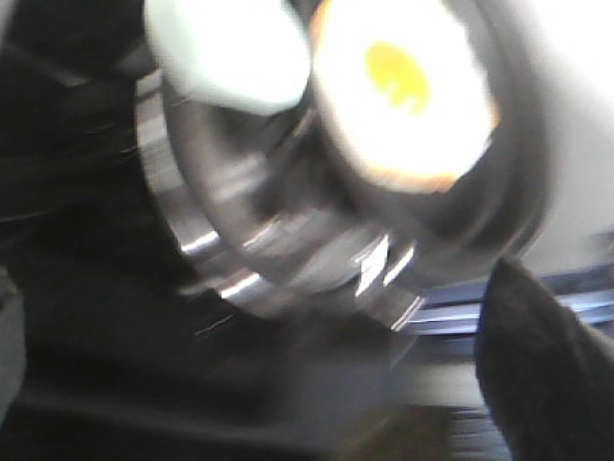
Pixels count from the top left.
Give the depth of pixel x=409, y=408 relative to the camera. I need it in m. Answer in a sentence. Pixel x=409, y=408 is at a depth of 0.386 m.
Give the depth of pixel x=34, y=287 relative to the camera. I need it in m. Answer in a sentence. Pixel x=34, y=287 is at a depth of 0.235 m.
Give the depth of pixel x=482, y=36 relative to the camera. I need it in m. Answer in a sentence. Pixel x=482, y=36 is at a depth of 0.329 m.
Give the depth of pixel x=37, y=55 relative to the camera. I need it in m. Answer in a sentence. Pixel x=37, y=55 is at a depth of 0.247 m.
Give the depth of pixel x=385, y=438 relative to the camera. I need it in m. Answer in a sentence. Pixel x=385, y=438 is at a depth of 0.366 m.
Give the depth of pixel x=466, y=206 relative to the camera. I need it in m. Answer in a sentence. Pixel x=466, y=206 is at a depth of 0.312 m.
